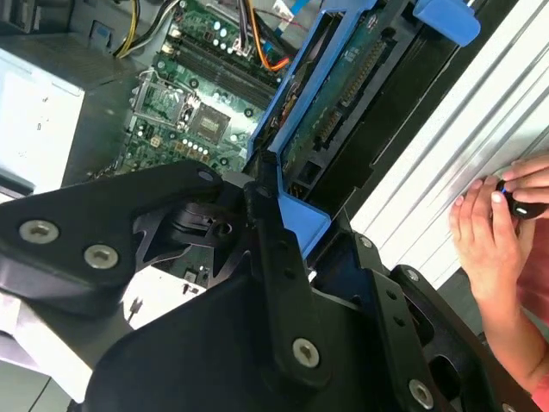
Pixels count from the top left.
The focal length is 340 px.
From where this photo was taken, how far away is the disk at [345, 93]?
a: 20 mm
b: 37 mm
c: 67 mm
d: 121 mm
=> d: 121 mm
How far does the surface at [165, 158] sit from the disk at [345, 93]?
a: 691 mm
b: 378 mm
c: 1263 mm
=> b: 378 mm
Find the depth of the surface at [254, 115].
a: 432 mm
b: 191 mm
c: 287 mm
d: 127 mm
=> a: 432 mm
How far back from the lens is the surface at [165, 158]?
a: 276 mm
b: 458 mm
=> b: 458 mm
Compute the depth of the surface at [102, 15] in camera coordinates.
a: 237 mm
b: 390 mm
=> b: 390 mm
